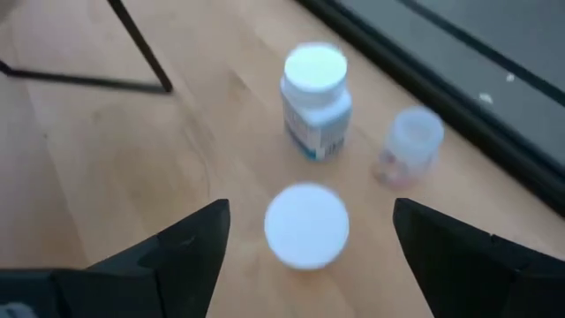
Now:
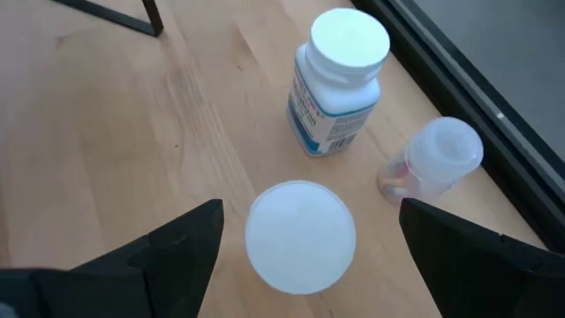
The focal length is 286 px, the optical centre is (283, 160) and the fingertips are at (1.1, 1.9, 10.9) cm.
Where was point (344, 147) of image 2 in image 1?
[338, 148]
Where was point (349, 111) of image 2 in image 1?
[329, 122]
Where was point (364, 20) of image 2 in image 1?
[321, 52]
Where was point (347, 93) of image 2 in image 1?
[323, 108]
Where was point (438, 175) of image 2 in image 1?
[415, 157]
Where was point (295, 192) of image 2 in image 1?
[297, 193]
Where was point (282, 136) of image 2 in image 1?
[286, 151]
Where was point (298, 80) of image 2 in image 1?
[286, 105]
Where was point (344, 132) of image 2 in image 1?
[331, 138]
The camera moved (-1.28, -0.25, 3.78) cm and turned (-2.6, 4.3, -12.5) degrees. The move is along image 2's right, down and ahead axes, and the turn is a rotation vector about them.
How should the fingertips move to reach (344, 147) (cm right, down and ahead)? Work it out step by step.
In image 1: (338, 148)
Lens distortion: small
Without the rotation = (338, 148) rotated by (2.6, -4.3, 12.5) degrees = (319, 145)
Shift in x = 319 − 344 = -25 px
Pixels from centre = 319 − 283 = 36 px
Depth = (focal length × move right − pixels from centre × move ahead) ÷ shift = (286 × (-1.28) − 36 × 3.78) ÷ (-25) = (-366.08 − 136.08) ÷ (-25) = -502.16 ÷ (-25) = 20.1 cm
Right of the camera = (x − centre x) × depth ÷ focal length = (344 − 283) × 20.1 ÷ 286 = 4.3 cm
Down from the camera = (y − centre y) × depth ÷ focal length = (147 − 160) × 20.1 ÷ 286 = -0.9 cm
From the fingertips = (right, down, depth) − fingertips = (4.3, -0.9, 20.1) − (1.1, 1.9, 10.9) = (3.2, -2.8, 9.2) cm
Would the fingertips close on that exact spot? no
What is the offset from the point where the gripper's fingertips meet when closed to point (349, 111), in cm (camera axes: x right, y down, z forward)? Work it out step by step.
In image 1: (329, 122)
Lens distortion: small
Without the rotation = (329, 122) rotated by (2.6, -4.3, 12.5) degrees = (316, 118)
Shift in x = 316 − 349 = -33 px
Pixels from centre = 316 − 283 = 33 px
Depth = (focal length × move right − pixels from centre × move ahead) ÷ shift = (286 × (-1.28) − 33 × 3.78) ÷ (-33) = (-366.08 − 124.74) ÷ (-33) = -490.82 ÷ (-33) = 14.9 cm
Right of the camera = (x − centre x) × depth ÷ focal length = (349 − 283) × 14.9 ÷ 286 = 3.4 cm
Down from the camera = (y − centre y) × depth ÷ focal length = (111 − 160) × 14.9 ÷ 286 = -2.6 cm
From the fingertips = (right, down, depth) − fingertips = (3.4, -2.6, 14.9) − (1.1, 1.9, 10.9) = (2.3, -4.5, 4.0) cm
Would the fingertips close on that exact spot? no
